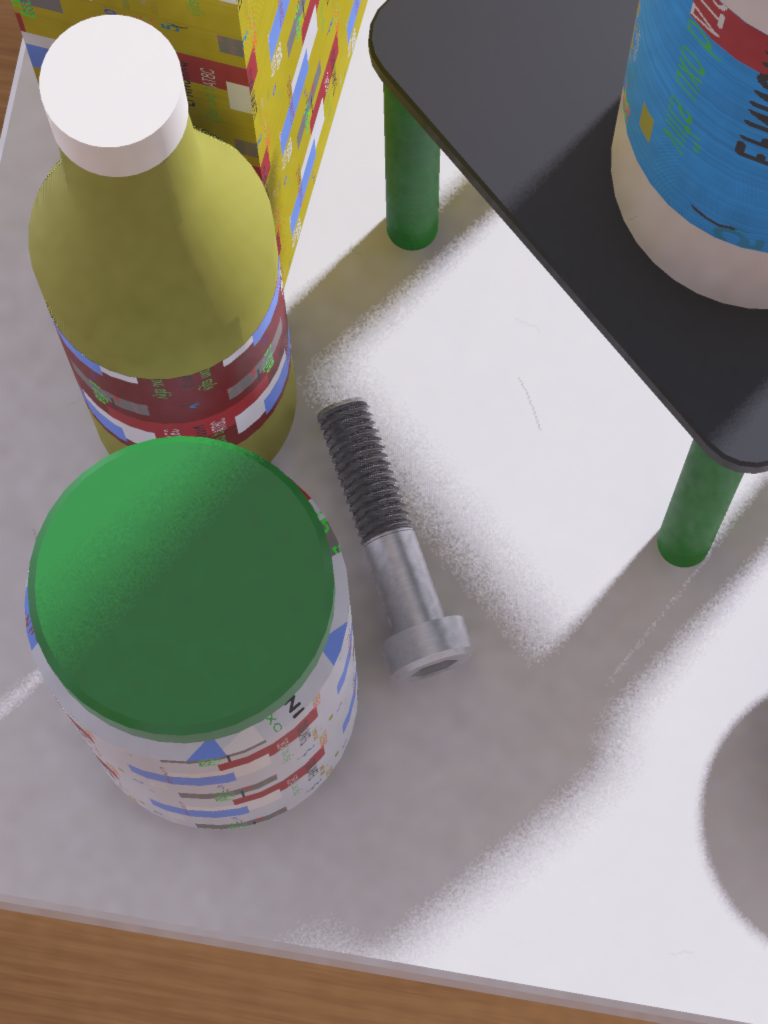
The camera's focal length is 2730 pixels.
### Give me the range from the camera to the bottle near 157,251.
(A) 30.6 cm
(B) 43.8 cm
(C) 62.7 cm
(C)

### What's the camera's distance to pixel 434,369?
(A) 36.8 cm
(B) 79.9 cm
(B)

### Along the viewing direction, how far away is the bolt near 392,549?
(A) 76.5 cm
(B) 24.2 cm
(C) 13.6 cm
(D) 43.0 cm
(A)

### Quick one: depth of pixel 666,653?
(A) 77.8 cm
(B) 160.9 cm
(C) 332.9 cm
(A)

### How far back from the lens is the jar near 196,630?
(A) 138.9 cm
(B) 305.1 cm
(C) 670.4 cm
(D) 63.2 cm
(D)

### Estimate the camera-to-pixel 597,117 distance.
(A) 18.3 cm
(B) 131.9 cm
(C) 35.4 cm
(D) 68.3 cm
(D)

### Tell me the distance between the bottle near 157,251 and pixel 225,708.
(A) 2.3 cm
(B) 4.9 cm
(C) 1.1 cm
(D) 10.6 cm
(D)

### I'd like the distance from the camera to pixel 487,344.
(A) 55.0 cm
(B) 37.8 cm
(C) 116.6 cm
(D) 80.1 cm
(D)

